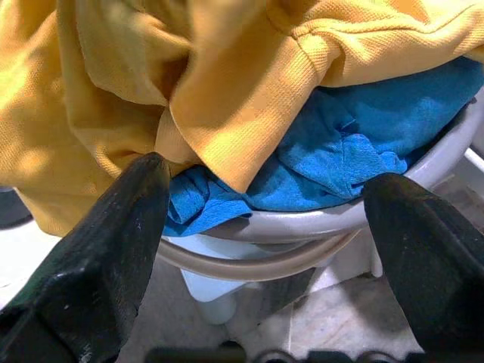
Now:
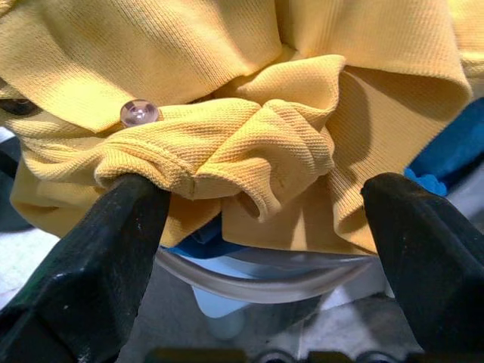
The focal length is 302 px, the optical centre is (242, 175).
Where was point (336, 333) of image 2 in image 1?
[325, 313]
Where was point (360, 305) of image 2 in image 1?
[347, 285]
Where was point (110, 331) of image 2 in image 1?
on the gripper
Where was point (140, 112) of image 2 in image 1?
moved
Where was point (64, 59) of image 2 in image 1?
moved
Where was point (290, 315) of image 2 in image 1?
[280, 298]
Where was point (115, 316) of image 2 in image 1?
on the gripper
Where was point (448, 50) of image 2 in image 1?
moved
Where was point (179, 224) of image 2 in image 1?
hidden
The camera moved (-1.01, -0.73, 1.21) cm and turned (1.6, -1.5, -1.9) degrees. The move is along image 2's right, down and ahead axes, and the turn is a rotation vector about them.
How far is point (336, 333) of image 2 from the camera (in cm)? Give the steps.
Same point in image 1: (325, 313)
Lens distortion: small
Corrected for the turn = (325, 313) rotated by (-1.6, 1.5, 1.9) degrees = (330, 327)
Disparity in x = 330 - 336 = -6 px, too small to triangulate
Depth ~ 66.3 cm
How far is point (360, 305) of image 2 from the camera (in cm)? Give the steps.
Same point in image 1: (347, 285)
Lens distortion: small
Corrected for the turn = (347, 285) rotated by (-1.6, 1.5, 1.9) degrees = (353, 299)
Disparity in x = 353 - 360 = -7 px, too small to triangulate
Depth ~ 68.7 cm
